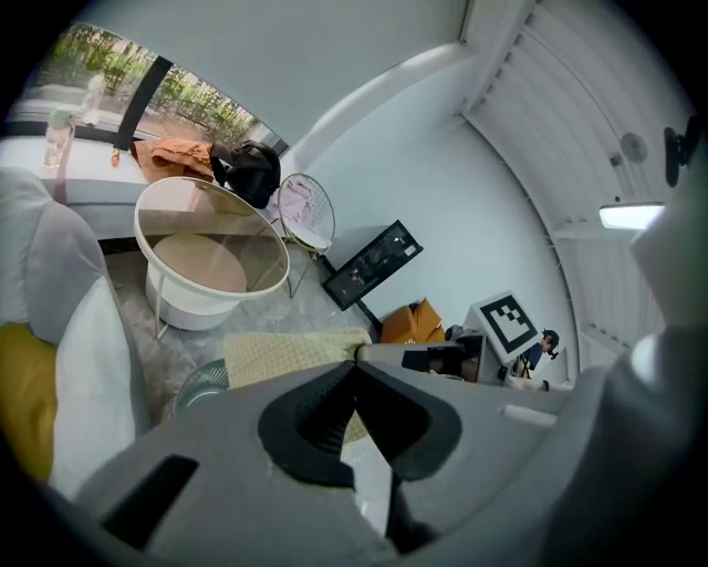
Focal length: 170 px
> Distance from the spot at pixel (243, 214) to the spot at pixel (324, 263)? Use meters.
approx 1.42 m
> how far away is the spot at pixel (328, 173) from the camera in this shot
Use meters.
Approximately 1.18 m.
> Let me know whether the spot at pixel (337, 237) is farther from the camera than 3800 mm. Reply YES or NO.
NO
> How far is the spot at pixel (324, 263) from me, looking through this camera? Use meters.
It's 2.16 m away.
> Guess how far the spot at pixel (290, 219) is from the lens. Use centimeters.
Close to 98 cm.
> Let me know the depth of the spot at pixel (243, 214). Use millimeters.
Roughly 765 mm from the viewpoint.
